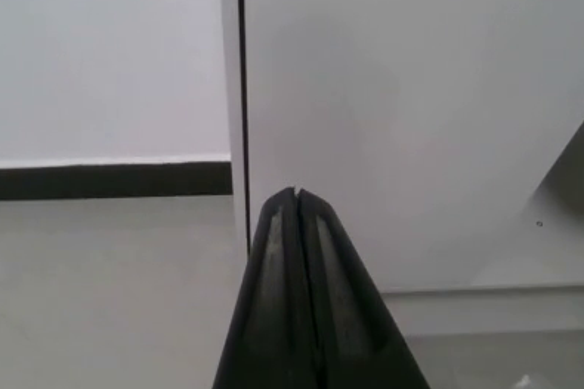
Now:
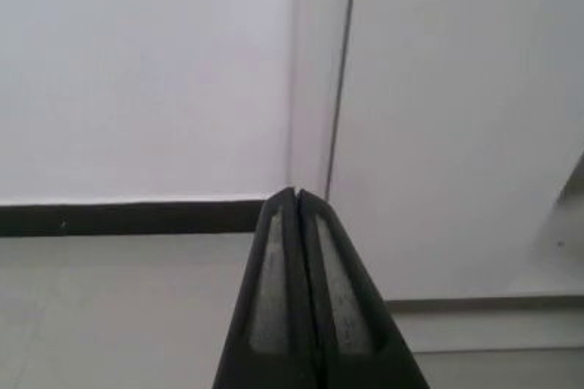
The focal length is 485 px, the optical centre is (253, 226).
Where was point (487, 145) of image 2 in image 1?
[445, 138]
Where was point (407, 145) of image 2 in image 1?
[341, 139]
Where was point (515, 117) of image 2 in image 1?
[482, 105]
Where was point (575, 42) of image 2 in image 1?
[568, 9]
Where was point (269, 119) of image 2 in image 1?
[209, 73]
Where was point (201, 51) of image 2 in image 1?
out of view
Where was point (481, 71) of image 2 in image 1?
[435, 49]
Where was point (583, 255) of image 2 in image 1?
[565, 239]
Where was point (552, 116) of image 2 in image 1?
[531, 103]
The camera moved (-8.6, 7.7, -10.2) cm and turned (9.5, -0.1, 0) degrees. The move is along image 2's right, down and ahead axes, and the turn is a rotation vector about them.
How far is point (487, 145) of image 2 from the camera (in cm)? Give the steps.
Match in image 1: (445, 138)
Lens distortion: small
Corrected for the turn = (445, 138) rotated by (-9.5, 0.1, 0) degrees = (443, 219)
Parallax in y = 219 - 145 = 74 px
Pixels from centre = 219 - 226 = -7 px
Depth = (focal length * move down - pixels from centre * move ahead) / parallax = (485 * 7.7 - (-7) * (-10.2)) / 74 = (3734.5 - 71.4) / 74 = 3663.1 / 74 = 49.5 cm
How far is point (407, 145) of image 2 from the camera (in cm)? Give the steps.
Match in image 1: (341, 139)
Lens distortion: small
Corrected for the turn = (341, 139) rotated by (-9.5, 0.1, 0) degrees = (340, 220)
Parallax in y = 220 - 145 = 75 px
Pixels from centre = 220 - 226 = -6 px
Depth = (focal length * move down - pixels from centre * move ahead) / parallax = (485 * 7.7 - (-6) * (-10.2)) / 75 = (3734.5 - 61.2) / 75 = 3673.3 / 75 = 49.0 cm
